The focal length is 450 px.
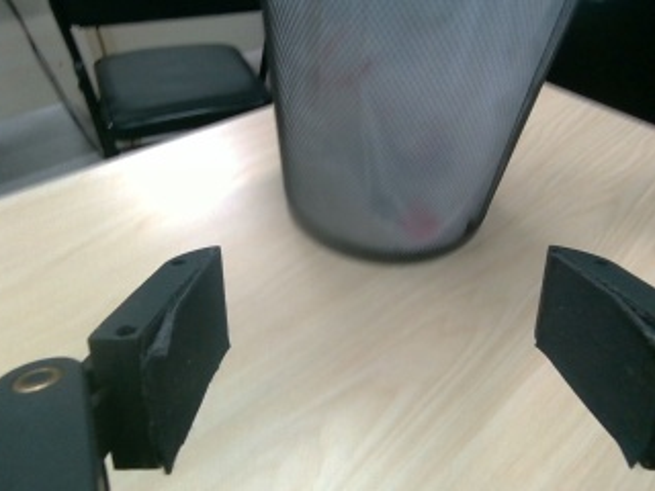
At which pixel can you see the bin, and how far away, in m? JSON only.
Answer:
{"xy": [406, 123], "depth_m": 0.273}

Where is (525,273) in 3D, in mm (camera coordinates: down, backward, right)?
(23, -361, 163)

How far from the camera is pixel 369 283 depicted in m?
0.347

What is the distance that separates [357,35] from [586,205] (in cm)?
31.2

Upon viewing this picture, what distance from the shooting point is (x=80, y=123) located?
1.290m

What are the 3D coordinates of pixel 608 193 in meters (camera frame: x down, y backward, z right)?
(-0.053, -0.443, 0.287)

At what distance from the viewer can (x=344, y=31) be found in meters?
0.239

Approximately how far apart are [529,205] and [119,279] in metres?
0.369

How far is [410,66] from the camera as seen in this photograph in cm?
24.4

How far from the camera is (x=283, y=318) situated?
0.321m

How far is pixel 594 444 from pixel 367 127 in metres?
0.237

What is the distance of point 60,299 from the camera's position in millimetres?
328

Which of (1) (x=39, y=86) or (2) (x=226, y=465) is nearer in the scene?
(2) (x=226, y=465)

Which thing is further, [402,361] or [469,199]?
[469,199]

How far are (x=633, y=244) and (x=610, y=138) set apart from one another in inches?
7.69

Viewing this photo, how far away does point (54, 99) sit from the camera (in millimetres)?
1332

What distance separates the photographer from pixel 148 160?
45.5 cm

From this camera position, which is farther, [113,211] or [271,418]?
[113,211]
